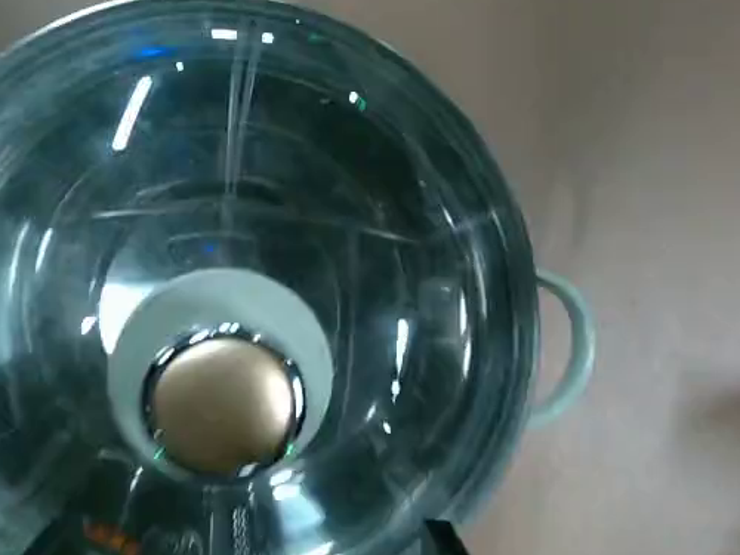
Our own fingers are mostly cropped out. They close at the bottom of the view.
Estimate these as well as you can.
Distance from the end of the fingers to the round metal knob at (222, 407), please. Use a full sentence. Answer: The distance from the fingertips to the round metal knob at (222, 407) is 3.6 cm.
